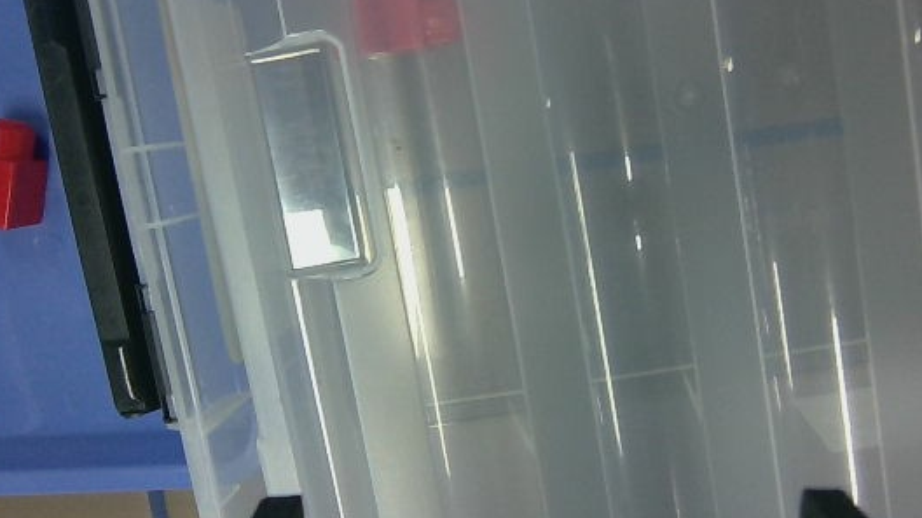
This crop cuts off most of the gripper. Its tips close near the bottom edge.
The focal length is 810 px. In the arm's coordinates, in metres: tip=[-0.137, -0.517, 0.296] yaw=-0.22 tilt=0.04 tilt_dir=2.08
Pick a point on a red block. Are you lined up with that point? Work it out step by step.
Red block: pixel (0, 180)
Going straight down, the gripper lands at: (526, 278)
Offset right in the picture ≈ -0.278 m
Offset up in the picture ≈ 0.062 m
Picture right, in the arm's axes = (cos(yaw), sin(yaw)) = (cos(-0.22), sin(-0.22)) = (0.976, -0.218)
Picture up, in the arm's axes = (-sin(yaw), cos(yaw)) = (0.218, 0.976)
Move = offset right × picture right + offset up × picture up = -0.278 × (0.976, -0.218) + 0.062 × (0.218, 0.976) = (-0.258, 0.121) m
Goal = tip + move = (-0.137, -0.517) + (-0.258, 0.121) = (-0.395, -0.396) m
Length of the move = √((-0.258)² + 0.121²) = 0.285 m
Lined up (within 0.02 m)? 0.285 ≥ 0.02, so no
